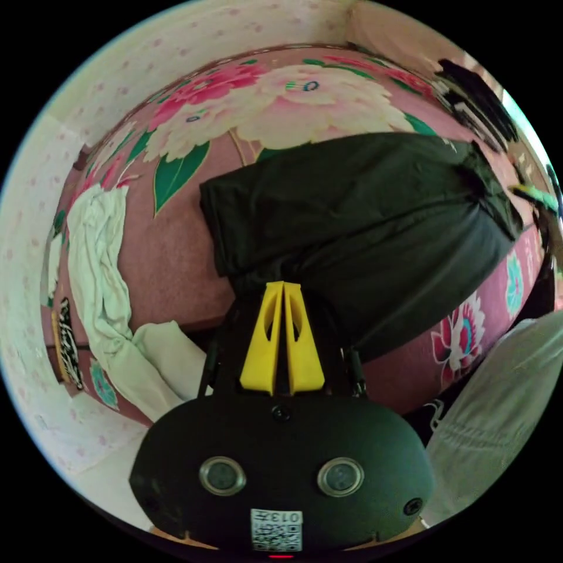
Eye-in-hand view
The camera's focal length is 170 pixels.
Of the spot at pixel (278, 149) and the spot at pixel (369, 243), nearest the camera position is the spot at pixel (369, 243).
The difference in camera distance, the spot at pixel (200, 233) minus the spot at pixel (393, 336), is 54 mm.
Straight-line distance, the spot at pixel (242, 189) to the spot at pixel (369, 243): 191 mm.
